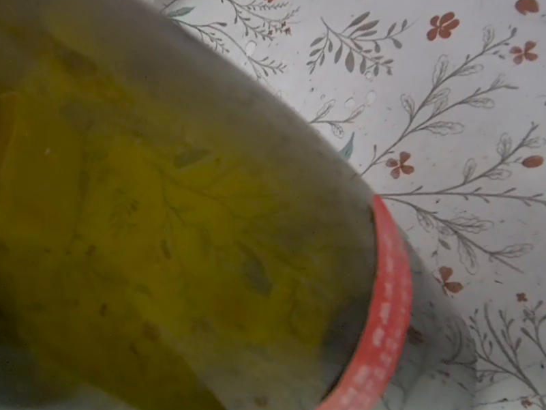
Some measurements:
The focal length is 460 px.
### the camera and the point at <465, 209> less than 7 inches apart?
no

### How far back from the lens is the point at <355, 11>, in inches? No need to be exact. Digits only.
12

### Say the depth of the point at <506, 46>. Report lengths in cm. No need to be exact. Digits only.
25

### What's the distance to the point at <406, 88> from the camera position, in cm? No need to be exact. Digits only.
27

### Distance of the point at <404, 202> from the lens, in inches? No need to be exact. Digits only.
10

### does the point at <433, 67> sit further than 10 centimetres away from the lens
yes

